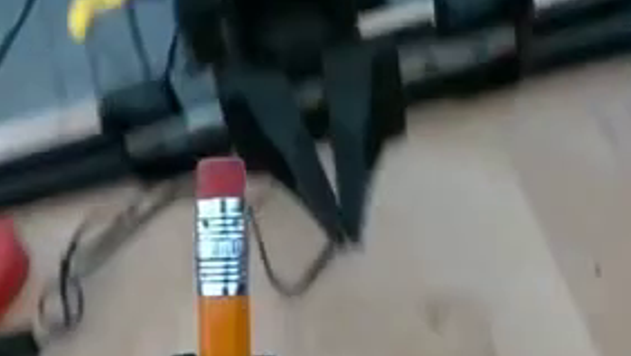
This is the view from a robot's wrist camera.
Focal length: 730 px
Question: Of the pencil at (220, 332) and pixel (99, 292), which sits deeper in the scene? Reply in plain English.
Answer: Pixel (99, 292), it's more distant.

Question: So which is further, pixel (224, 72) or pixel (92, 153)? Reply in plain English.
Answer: I think pixel (92, 153).

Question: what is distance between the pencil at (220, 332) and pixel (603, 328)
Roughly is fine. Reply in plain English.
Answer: The distance is about 36 centimetres.

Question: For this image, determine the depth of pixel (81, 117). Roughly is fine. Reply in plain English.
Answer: Roughly 72 centimetres.

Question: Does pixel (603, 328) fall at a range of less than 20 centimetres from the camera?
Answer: No

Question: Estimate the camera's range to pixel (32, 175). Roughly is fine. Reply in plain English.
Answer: Pixel (32, 175) sits about 65 centimetres away.

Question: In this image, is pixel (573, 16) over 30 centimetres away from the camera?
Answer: Yes

